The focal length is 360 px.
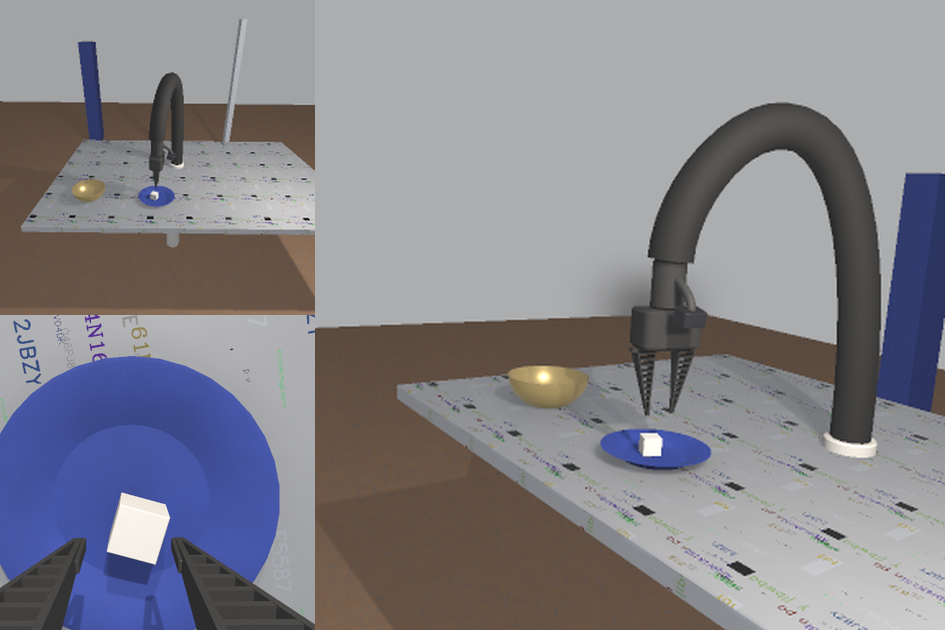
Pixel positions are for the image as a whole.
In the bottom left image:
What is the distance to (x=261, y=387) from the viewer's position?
22.0 cm

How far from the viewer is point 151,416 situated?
21.2cm

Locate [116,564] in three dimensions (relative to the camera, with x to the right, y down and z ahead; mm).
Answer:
(-27, 60, 230)

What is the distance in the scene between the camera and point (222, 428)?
209 millimetres

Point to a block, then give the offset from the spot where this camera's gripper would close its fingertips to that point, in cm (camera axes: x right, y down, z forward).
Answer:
(138, 529), offset (0.2, 0.0, 3.9)

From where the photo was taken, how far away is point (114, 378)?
0.198m

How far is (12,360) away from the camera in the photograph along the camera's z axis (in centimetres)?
20.7

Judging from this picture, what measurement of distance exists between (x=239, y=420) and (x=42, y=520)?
0.133 meters

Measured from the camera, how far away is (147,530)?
0.648 feet

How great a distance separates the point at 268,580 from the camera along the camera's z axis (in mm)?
244

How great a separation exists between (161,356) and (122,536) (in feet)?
0.355

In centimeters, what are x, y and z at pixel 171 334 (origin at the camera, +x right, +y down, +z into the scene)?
(0.8, -8.1, 21.1)

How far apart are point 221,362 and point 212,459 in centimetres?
5.8

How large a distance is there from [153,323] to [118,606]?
0.176 m

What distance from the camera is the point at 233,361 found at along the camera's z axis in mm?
216

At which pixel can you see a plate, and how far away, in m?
[140,454], 0.218 m
